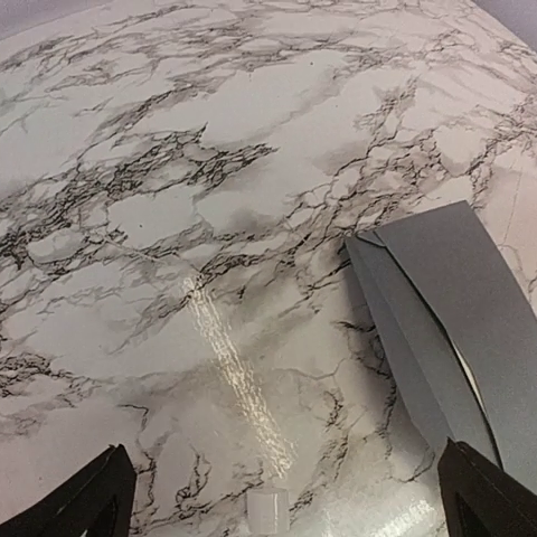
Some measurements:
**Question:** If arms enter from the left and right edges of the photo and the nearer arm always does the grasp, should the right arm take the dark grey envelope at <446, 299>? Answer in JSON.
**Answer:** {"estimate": "yes"}

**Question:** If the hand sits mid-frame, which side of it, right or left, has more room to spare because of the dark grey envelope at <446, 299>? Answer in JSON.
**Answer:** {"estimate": "left"}

